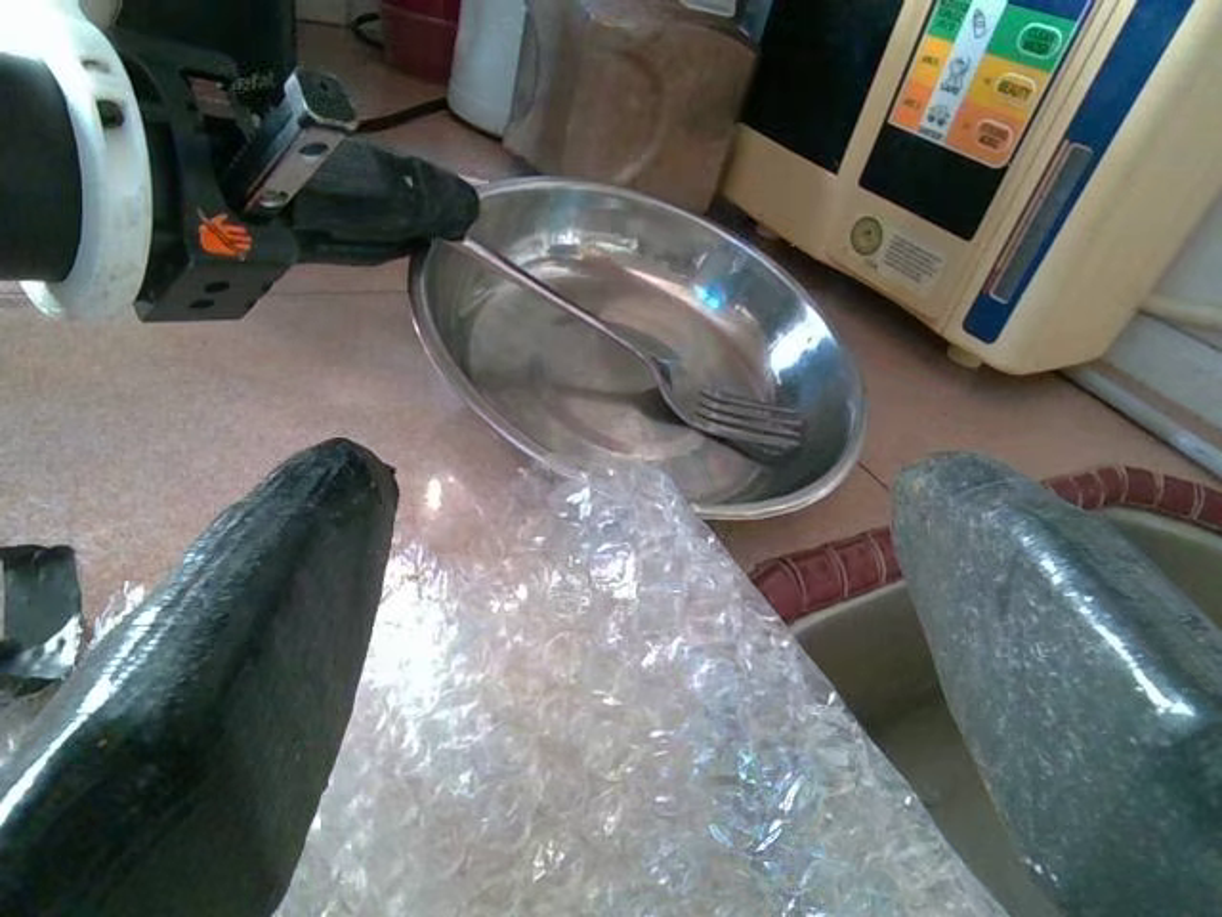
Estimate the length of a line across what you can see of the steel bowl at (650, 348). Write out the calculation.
Real size ~ 16.4 cm
Edges: (411, 274), (863, 415)
Apparent size = sqrt((863 - 411)**2 + (415 - 274)**2) = 473 px
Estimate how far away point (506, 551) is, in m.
0.168
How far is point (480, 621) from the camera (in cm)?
15.6
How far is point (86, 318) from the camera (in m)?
0.174
